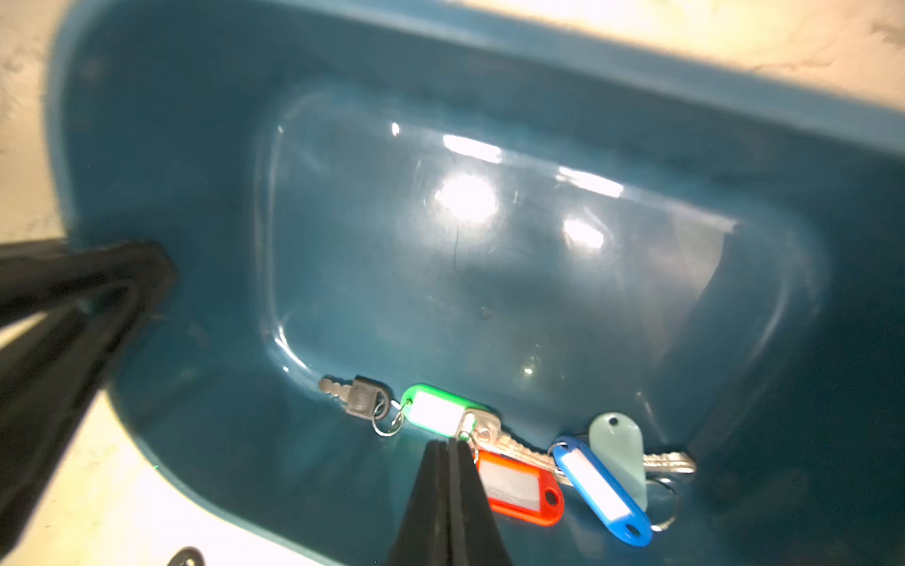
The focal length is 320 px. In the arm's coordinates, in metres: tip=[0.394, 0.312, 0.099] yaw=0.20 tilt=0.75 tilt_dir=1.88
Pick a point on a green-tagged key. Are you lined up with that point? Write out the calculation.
Green-tagged key: pixel (431, 407)
Where the gripper would land if it went straight down: (461, 430)
Error right in the image ≈ -0.014 m
Error up in the image ≈ 0.010 m
Image right, in the arm's axes = (cos(yaw), sin(yaw)) = (cos(0.20), sin(0.20)) = (0.980, 0.199)
Image up, in the arm's axes = (-sin(yaw), cos(yaw)) = (-0.199, 0.980)
Move = error right × image right + error up × image up = -0.014 × (0.980, 0.199) + 0.010 × (-0.199, 0.980) = (-0.016, 0.007) m
New position = tip + move = (0.394, 0.312) + (-0.016, 0.007) = (0.378, 0.319) m
Distance to move = √((-0.016)² + 0.007²) = 0.017 m
Lined up (within 0.02 m)? 0.017 < 0.02, so yes
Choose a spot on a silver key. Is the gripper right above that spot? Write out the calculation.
Silver key: pixel (366, 397)
Where the gripper would land if it went straight down: (461, 430)
Error right in the image ≈ -0.047 m
Error up in the image ≈ 0.014 m
Image right, in the arm's axes = (cos(yaw), sin(yaw)) = (cos(0.20), sin(0.20)) = (0.980, 0.199)
Image up, in the arm's axes = (-sin(yaw), cos(yaw)) = (-0.199, 0.980)
Move = error right × image right + error up × image up = -0.047 × (0.980, 0.199) + 0.014 × (-0.199, 0.980) = (-0.049, 0.004) m
New position = tip + move = (0.394, 0.312) + (-0.049, 0.004) = (0.345, 0.316) m
Distance to move = √((-0.049)² + 0.004²) = 0.049 m
Lined up (within 0.02 m)? 0.049 ≥ 0.02, so no
